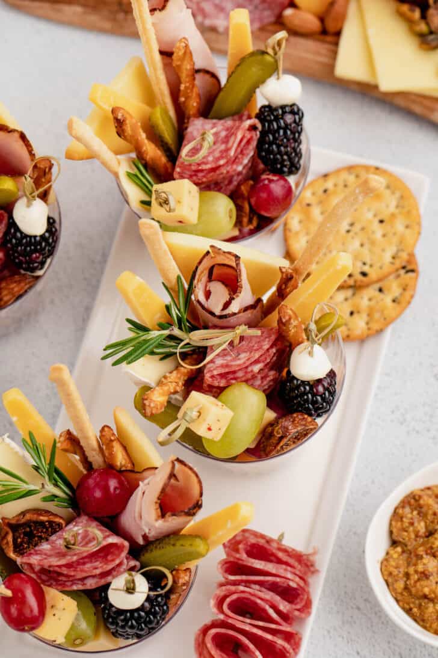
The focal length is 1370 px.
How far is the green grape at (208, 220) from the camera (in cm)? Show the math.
Endpoints: (163, 226), (229, 237)
True size ~ 2.8 cm
Size in pixels = sqrt((229 - 163)**2 + (237 - 226)**2) = 67 px
Depth = focal length * true size / size in pixels = 1370 * 2.8 / 67 = 57.3 cm
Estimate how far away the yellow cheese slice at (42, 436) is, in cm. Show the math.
Endpoints: (4, 392), (77, 483)
True size ~ 4.6 cm
Size in pixels = sqrt((77 - 4)**2 + (483 - 392)**2) = 117 px
Depth = focal length * true size / size in pixels = 1370 * 4.6 / 117 = 53.9 cm
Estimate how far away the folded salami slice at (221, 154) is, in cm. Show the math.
Endpoints: (245, 113), (221, 193)
True size ~ 3.5 cm
Size in pixels = sqrt((245 - 221)**2 + (193 - 113)**2) = 84 px
Depth = focal length * true size / size in pixels = 1370 * 3.5 / 84 = 57.1 cm
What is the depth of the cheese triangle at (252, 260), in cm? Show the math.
Endpoints: (163, 239), (287, 265)
True size ~ 5.1 cm
Size in pixels = sqrt((287 - 163)**2 + (265 - 239)**2) = 127 px
Depth = focal length * true size / size in pixels = 1370 * 5.1 / 127 = 55.0 cm
